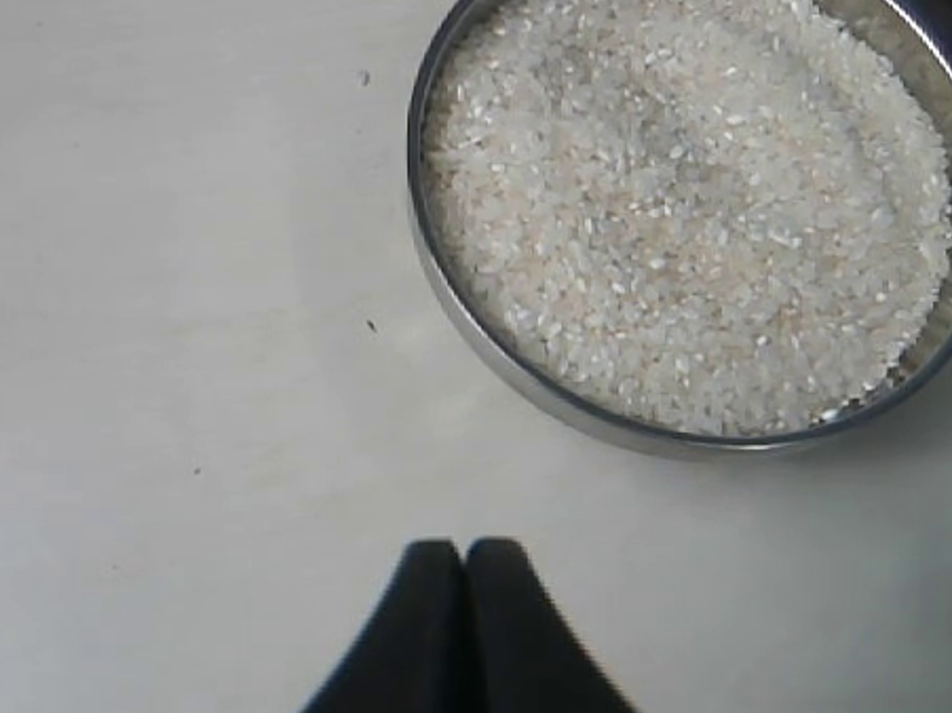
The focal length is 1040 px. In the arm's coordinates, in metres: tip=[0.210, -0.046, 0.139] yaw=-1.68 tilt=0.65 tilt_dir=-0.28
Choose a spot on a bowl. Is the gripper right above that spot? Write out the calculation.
Bowl: at (438, 254)
Where the gripper would land: (378, 633)
Error right in the picture: about 0.007 m
Error up in the picture: about 0.078 m
Picture right, in the arm's axes = (cos(yaw), sin(yaw)) = (cos(-1.68), sin(-1.68)) = (-0.109, -0.994)
Picture up, in the arm's axes = (-sin(yaw), cos(yaw)) = (0.994, -0.109)
Move = error right * picture right + error up * picture up = 0.007 * (-0.109, -0.994) + 0.078 * (0.994, -0.109) = (0.077, -0.015) m
Goal = tip + move = (0.210, -0.046) + (0.077, -0.015) = (0.287, -0.061) m
Distance to move = sqrt(0.077^2 + (-0.015)^2) = 0.078 m
Lined up (within 0.02 m)? 0.078 >= 0.02, so no
